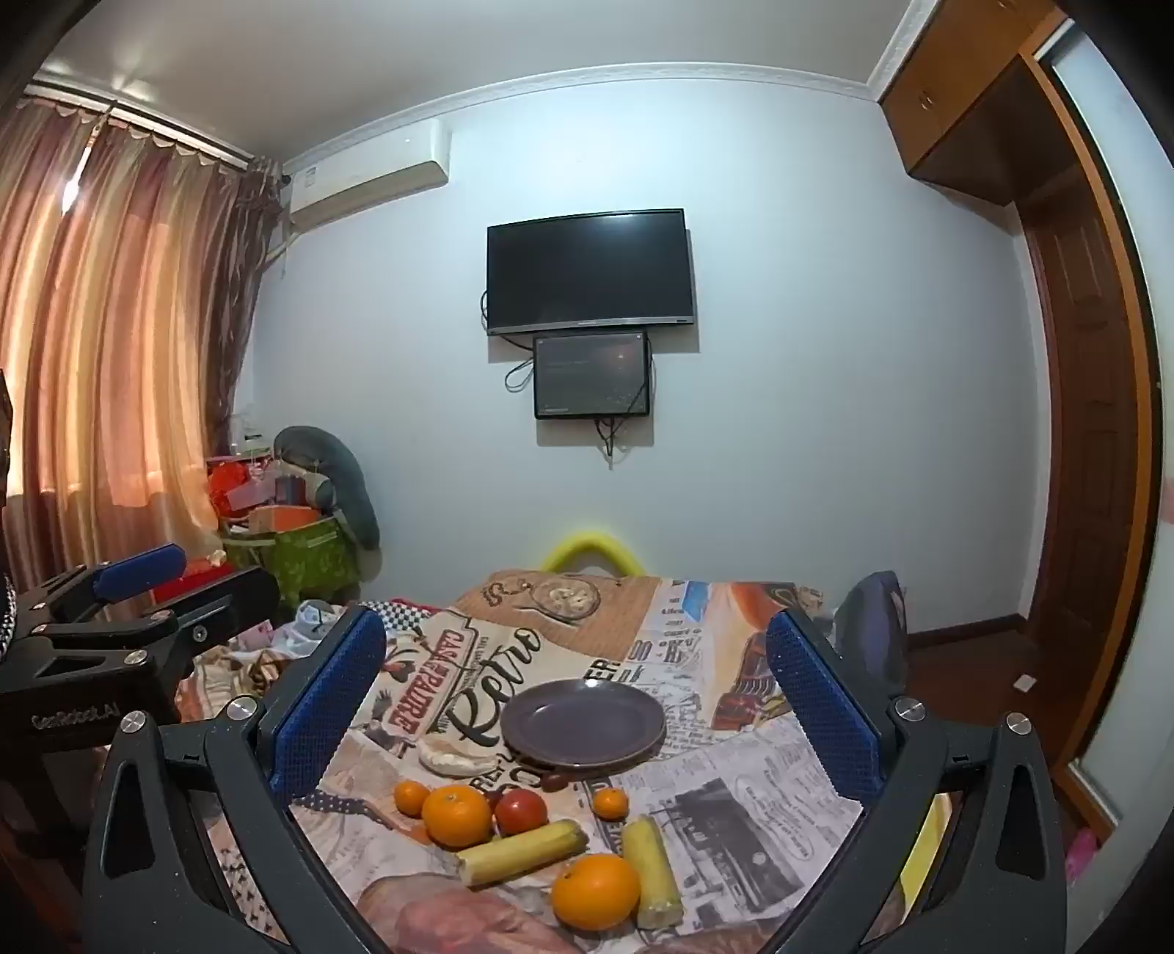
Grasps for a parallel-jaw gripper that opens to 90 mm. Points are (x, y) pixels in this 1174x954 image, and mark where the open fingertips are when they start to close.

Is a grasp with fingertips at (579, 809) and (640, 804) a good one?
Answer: Yes

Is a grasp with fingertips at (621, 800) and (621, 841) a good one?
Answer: No

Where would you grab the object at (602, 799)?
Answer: [[582, 806], [638, 808]]

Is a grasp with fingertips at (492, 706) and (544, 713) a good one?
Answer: Yes

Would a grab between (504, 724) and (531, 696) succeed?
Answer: No

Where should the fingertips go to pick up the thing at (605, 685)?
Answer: [[491, 707], [544, 714]]

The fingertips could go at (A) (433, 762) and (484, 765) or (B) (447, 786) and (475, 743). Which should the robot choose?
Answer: B

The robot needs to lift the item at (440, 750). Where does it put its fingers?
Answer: [[440, 779], [471, 750]]

